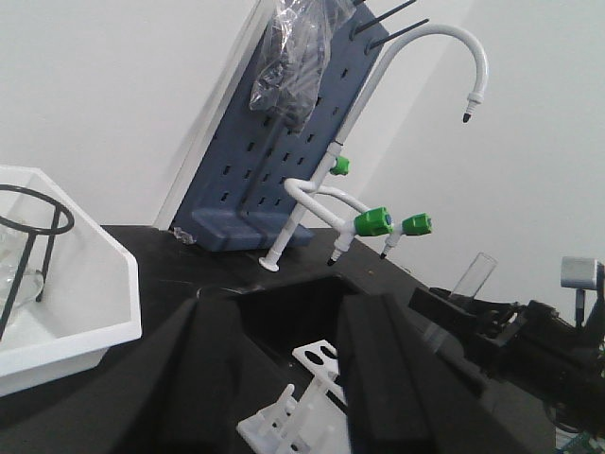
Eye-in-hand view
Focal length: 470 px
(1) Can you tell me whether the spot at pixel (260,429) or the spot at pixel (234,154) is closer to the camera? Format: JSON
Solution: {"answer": "spot at pixel (260,429)"}
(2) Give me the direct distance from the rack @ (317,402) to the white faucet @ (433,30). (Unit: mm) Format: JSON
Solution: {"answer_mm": 626}
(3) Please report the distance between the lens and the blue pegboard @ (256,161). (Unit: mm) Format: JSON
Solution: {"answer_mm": 921}
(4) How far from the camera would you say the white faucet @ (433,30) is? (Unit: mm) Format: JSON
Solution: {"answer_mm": 784}
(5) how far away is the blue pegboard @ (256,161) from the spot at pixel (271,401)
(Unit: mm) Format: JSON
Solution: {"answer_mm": 493}
